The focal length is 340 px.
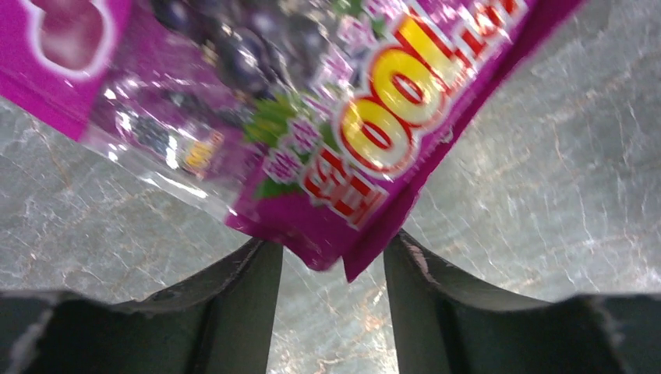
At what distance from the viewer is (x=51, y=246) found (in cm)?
19.8

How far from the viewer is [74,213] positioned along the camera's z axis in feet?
0.62

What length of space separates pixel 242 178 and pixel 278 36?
42 millimetres

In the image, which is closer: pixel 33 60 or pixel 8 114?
pixel 33 60

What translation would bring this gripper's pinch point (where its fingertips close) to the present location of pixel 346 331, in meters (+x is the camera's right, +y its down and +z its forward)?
(0.008, 0.066, 0.049)

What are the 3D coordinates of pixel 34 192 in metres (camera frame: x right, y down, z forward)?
(-0.168, 0.003, 0.186)

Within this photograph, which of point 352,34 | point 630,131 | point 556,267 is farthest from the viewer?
point 556,267

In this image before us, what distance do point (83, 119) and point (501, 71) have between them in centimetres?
12.6

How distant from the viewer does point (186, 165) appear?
106mm

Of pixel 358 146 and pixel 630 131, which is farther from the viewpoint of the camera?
pixel 630 131

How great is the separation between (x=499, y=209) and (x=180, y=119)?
143mm

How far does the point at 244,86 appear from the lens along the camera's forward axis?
94 mm

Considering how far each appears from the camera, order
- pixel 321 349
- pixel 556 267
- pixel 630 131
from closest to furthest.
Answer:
pixel 630 131 → pixel 556 267 → pixel 321 349

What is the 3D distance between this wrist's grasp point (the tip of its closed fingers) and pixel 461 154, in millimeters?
69

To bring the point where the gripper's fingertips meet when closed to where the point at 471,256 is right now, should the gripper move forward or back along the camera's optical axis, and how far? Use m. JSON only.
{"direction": "forward", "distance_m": 0.023}

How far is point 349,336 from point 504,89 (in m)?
0.16

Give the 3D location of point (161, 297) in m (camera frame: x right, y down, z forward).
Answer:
(-0.040, 0.025, 0.077)

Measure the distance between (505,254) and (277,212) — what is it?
12.5cm

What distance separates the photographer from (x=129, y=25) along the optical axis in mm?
90

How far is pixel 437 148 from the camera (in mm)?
108

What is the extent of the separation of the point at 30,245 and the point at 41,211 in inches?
1.11

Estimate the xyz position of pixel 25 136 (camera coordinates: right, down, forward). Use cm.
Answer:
(-16.1, -2.7, 17.3)

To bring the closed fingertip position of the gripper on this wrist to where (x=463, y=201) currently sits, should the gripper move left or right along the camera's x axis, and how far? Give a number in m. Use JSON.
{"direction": "right", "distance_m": 0.063}

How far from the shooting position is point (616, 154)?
0.15 meters

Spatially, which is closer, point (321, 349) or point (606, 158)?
point (606, 158)

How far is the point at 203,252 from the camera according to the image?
0.618ft

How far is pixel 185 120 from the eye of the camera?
10.0 cm
